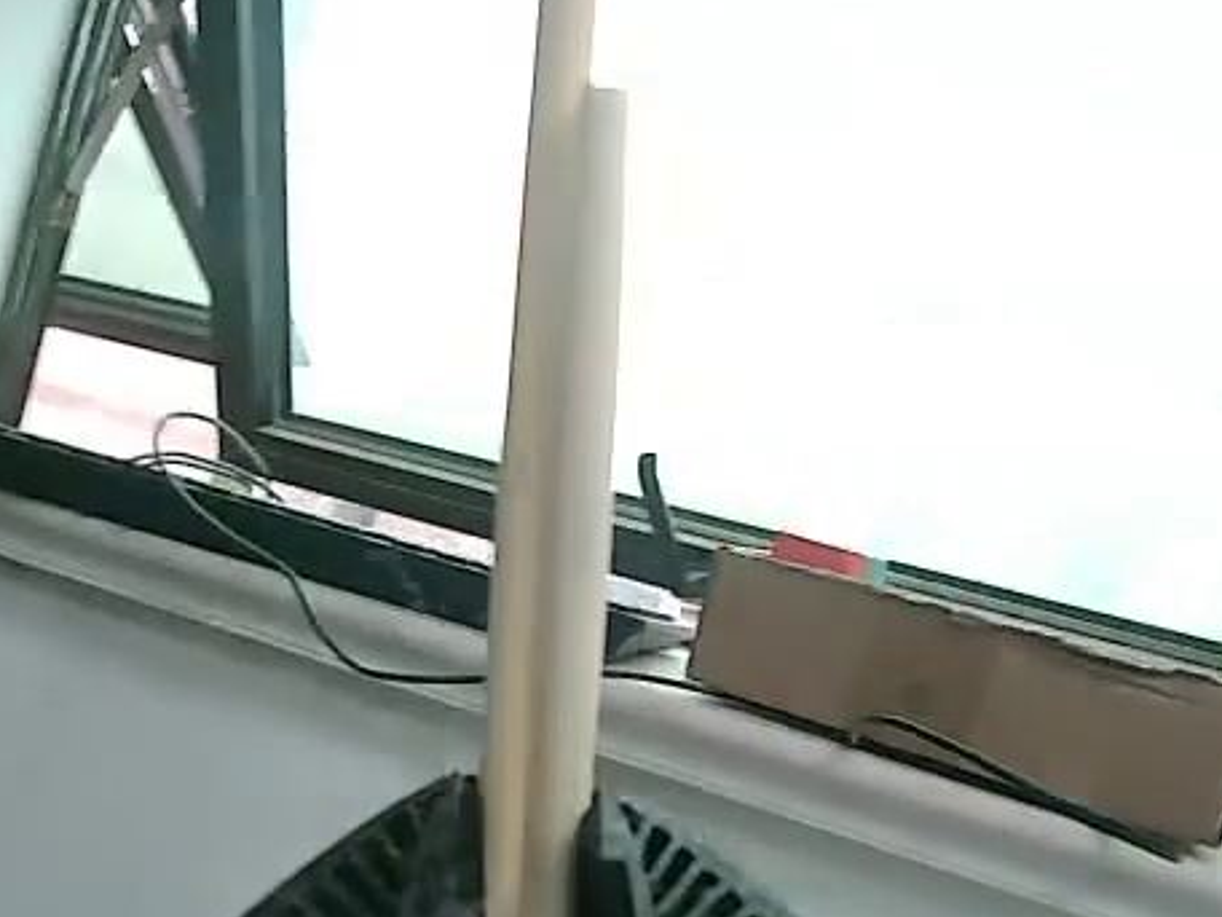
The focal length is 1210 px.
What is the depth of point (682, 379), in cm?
78.5
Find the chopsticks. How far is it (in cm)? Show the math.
Location: (553, 422)
Endpoints: (491, 579), (606, 586)
Apparent size = sqrt((606 - 491)^2 + (586 - 579)^2) = 115 px
Actual size: about 1.2 cm
Distance from the camera = focal length * actual size / apparent size = 1210 * 1.2 / 115 = 12.6 cm
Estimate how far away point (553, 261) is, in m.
0.127
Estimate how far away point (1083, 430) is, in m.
0.698
